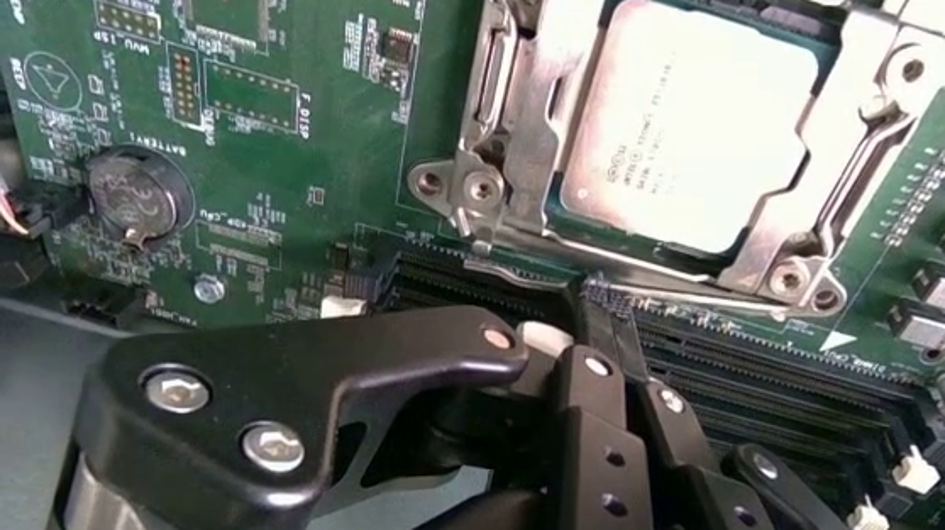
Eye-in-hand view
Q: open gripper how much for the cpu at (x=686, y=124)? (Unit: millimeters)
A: Somewhere near 43mm.
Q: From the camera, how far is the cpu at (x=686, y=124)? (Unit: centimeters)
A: 12.7cm or so.
